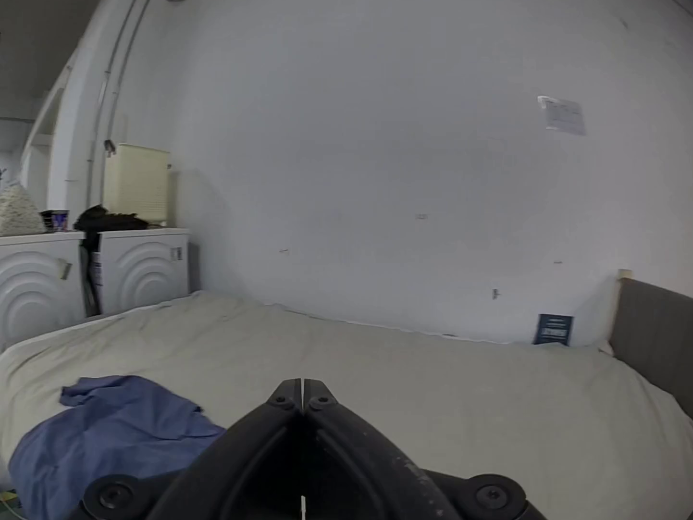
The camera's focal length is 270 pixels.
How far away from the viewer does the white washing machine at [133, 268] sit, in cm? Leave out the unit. 117.6
